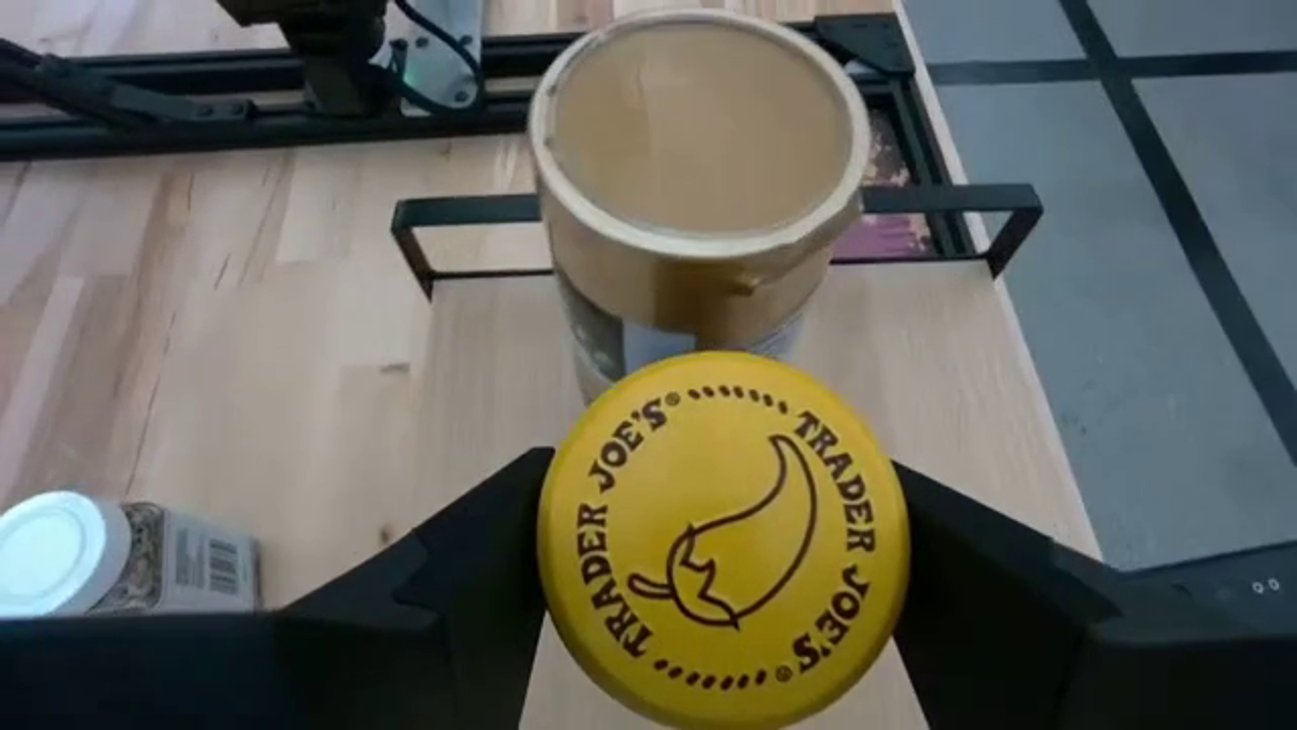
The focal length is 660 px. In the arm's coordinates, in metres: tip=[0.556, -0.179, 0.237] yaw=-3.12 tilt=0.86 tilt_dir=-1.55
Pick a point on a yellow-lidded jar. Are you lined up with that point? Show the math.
Yellow-lidded jar: at (722, 538)
Spot straight below the gripper: (714, 482)
Offset right in the image ≈ -0.001 m
Offset up in the image ≈ -0.015 m
Image right, in the arm's axes = (cos(yaw), sin(yaw)) = (cos(-3.12), sin(-3.12)) = (-1.000, -0.022)
Image up, in the arm's axes = (-sin(yaw), cos(yaw)) = (0.022, -1.000)
Move = offset right × image right + offset up × image up = -0.001 × (-1.000, -0.022) + (-0.015) × (0.022, -1.000) = (0.001, 0.015) m
Goal = tip + move = (0.556, -0.179) + (0.001, 0.015) = (0.557, -0.164) m
Length of the move = √(0.001² + 0.015²) = 0.015 m
Lined up (within 0.02 m)? 0.015 < 0.02, so yes
